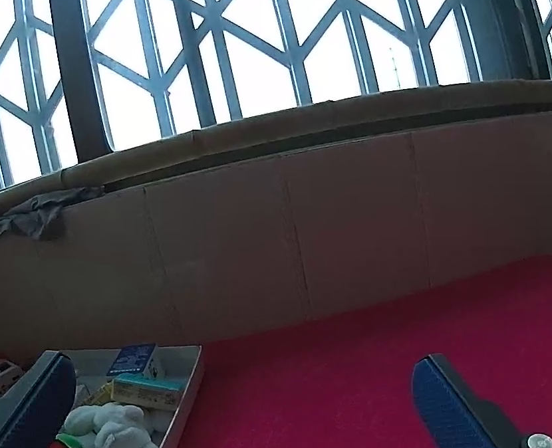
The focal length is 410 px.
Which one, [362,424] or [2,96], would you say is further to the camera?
[2,96]

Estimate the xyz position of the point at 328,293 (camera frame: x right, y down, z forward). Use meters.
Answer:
(0.079, 0.104, 0.607)

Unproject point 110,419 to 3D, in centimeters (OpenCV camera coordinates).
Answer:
(-15.8, 19.0, 34.0)

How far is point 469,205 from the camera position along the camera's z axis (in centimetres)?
60.2

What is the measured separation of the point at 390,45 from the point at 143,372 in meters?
0.763

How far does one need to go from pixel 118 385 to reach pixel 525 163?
0.684 metres

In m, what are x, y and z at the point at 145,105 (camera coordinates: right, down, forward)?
(-0.252, -0.236, 0.754)

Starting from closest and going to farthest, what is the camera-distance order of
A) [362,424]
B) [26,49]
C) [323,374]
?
[362,424] < [323,374] < [26,49]

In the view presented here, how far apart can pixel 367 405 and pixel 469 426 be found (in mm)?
353

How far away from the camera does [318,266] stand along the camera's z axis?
599mm

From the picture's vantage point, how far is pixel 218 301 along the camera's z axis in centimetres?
59.6

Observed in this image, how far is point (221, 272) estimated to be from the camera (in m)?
0.589

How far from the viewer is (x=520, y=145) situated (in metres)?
0.592

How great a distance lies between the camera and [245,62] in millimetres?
767

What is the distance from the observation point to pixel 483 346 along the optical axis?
1.417 ft

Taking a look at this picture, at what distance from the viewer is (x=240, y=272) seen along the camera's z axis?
59.1 cm

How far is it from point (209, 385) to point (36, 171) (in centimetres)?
59.5

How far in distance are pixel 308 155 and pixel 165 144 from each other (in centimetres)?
20.9

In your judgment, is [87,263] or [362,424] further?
[87,263]

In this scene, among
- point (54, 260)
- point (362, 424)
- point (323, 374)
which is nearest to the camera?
point (362, 424)

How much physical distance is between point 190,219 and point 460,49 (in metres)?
0.701

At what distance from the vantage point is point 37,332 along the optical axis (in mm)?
583

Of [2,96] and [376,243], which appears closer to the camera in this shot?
[376,243]
